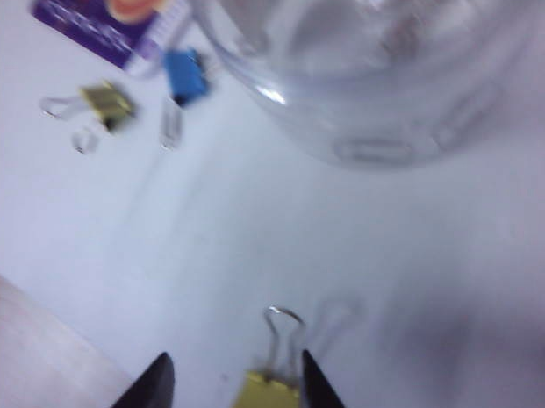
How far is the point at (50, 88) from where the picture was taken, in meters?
I'd estimate 0.228 meters.
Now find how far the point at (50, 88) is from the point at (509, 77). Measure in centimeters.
Close to 22.8 centimeters.
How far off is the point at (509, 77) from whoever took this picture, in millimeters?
It's about 141 millimeters away.
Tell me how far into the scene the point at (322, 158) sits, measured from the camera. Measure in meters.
I'd say 0.160 meters.
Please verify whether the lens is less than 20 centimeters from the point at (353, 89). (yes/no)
Yes.
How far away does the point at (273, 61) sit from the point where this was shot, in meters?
It's about 0.176 meters away.
